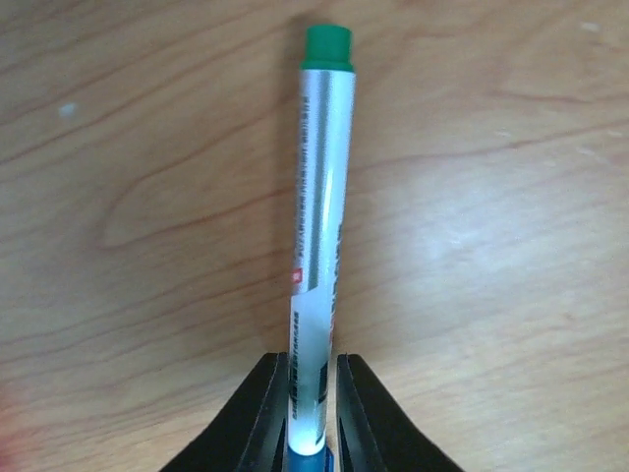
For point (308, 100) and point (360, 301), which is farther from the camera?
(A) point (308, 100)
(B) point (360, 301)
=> B
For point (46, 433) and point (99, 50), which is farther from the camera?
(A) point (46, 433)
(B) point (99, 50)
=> A
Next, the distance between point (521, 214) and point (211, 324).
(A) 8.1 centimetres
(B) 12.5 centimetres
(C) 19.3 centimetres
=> A
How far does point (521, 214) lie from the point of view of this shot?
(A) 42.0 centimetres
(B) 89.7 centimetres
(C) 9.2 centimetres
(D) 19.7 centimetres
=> C
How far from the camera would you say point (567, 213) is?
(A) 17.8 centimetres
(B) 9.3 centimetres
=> B
